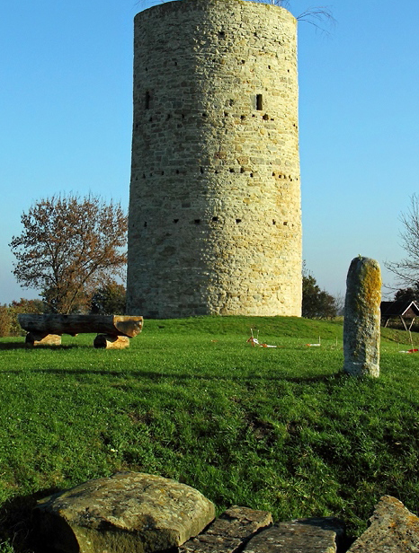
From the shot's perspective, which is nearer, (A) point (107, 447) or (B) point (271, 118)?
(A) point (107, 447)

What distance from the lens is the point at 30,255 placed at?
1796 inches

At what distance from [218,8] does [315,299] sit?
23.7 m

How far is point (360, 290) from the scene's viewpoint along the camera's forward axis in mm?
11835

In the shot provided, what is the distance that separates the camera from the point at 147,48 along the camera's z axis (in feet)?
90.7

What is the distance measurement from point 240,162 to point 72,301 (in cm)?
2014

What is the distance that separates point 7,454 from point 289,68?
70.7 ft

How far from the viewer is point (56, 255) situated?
45.1m

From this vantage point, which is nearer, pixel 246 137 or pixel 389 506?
pixel 389 506

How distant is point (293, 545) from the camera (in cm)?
790

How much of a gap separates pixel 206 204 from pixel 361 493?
1779cm

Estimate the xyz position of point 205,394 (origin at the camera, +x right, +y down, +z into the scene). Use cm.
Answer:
(-6, 174, 1130)

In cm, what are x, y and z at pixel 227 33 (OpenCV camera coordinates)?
(65, -855, 2691)

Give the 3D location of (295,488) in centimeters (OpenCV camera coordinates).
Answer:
(105, 260, 938)

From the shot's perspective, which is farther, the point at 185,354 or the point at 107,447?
the point at 185,354

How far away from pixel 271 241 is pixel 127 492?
19020 millimetres

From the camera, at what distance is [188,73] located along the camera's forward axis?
87.4 feet

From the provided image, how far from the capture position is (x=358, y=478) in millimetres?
9567

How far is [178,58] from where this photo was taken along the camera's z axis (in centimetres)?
2684

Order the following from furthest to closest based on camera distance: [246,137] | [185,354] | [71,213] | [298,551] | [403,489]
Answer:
[71,213]
[246,137]
[185,354]
[403,489]
[298,551]

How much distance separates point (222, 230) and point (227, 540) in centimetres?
1873

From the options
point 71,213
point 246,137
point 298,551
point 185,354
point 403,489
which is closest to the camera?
point 298,551

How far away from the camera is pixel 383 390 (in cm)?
1142
